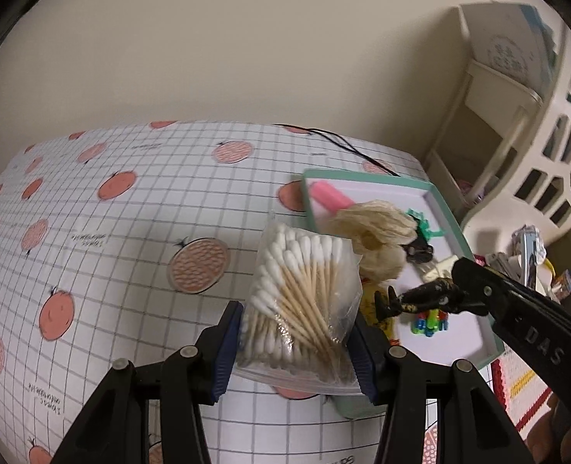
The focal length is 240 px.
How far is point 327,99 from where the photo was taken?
45.4 cm

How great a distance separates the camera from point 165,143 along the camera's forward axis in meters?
0.376

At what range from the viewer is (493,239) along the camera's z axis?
314 millimetres

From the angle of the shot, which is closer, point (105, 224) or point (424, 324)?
point (424, 324)

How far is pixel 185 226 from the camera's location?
0.265 metres

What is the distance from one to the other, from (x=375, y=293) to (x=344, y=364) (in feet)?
0.374

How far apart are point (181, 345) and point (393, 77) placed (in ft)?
1.904

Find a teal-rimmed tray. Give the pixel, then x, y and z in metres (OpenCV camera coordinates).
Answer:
(369, 178), at (0.123, -0.080, 0.329)

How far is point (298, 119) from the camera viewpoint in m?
0.494

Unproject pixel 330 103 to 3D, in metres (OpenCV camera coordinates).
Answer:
(0.096, -0.283, 0.460)

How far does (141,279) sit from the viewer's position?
0.705ft

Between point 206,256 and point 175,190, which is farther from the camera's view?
point 175,190

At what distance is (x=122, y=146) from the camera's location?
14.34 inches

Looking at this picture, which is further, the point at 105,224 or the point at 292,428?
the point at 105,224

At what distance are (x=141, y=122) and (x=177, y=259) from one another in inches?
18.00

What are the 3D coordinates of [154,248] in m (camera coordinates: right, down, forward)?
(-0.149, 0.017, 0.241)

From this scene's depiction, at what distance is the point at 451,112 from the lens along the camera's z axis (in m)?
0.404

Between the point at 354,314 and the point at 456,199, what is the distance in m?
0.446
